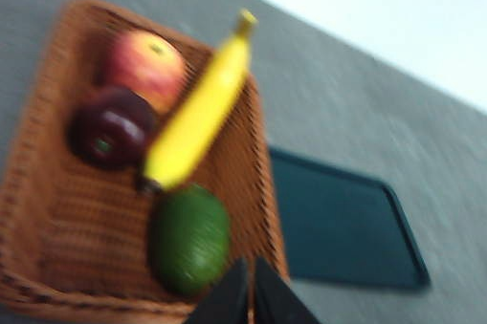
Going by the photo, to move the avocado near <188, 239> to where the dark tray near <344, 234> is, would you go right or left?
right

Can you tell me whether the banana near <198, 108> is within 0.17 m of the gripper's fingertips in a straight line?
no

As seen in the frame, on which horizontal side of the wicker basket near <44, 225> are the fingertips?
right

